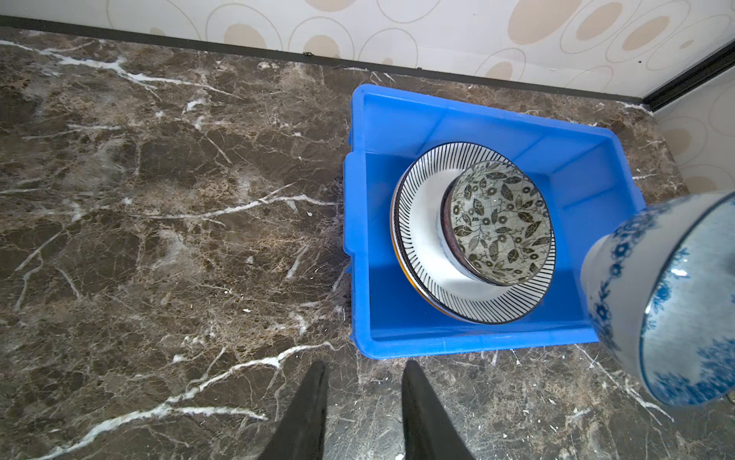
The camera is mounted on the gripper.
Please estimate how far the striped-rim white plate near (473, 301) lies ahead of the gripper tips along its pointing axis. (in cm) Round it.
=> 16 centimeters
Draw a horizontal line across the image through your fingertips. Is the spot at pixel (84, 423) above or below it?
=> Below
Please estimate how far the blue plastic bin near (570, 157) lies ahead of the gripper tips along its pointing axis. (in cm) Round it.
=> 32 centimeters
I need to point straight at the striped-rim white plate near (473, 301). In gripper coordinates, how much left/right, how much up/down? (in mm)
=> Right: 124 millimeters, down: 107 millimeters
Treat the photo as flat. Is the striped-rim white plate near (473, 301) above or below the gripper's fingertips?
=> Above
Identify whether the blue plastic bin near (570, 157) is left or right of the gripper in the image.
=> Right
